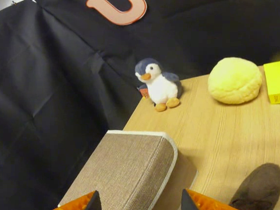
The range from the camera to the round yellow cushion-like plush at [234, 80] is 37.5 cm.
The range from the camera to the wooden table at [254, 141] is 30.5 cm.
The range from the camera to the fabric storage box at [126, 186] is 22.0 cm.
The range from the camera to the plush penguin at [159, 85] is 59.3 cm.
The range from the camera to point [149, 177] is 22.0 cm.
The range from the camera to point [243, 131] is 34.5 cm.
